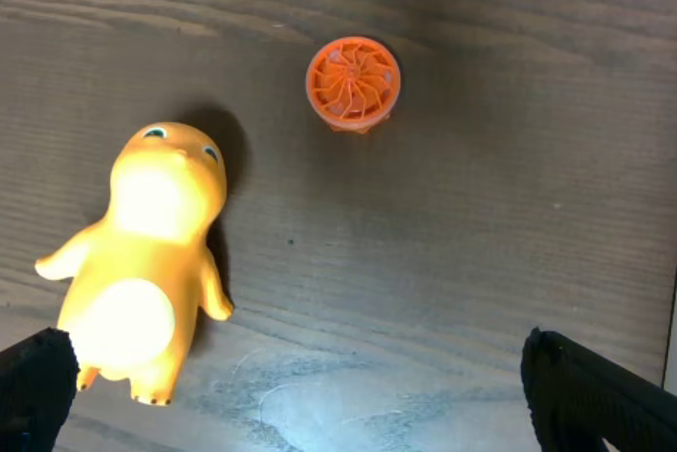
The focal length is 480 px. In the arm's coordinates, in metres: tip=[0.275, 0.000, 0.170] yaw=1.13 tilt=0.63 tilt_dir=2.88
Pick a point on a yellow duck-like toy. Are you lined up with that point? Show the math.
Yellow duck-like toy: at (137, 261)
Spot straight below the gripper: (331, 298)
Error right in the image ≈ -0.091 m
Error up in the image ≈ 0.019 m
Image right, in the arm's axes = (cos(yaw), sin(yaw)) = (cos(1.13), sin(1.13)) = (0.427, 0.904)
Image up, in the arm's axes = (-sin(yaw), cos(yaw)) = (-0.904, 0.427)
Move = error right × image right + error up × image up = -0.091 × (0.427, 0.904) + 0.019 × (-0.904, 0.427) = (-0.056, -0.074) m
Target = tip + move = (0.275, 0.000) + (-0.056, -0.074) = (0.219, -0.074) m
Distance to move = √((-0.056)² + (-0.074)²) = 0.093 m
Lined up (within 0.02 m)? 0.093 ≥ 0.02, so no
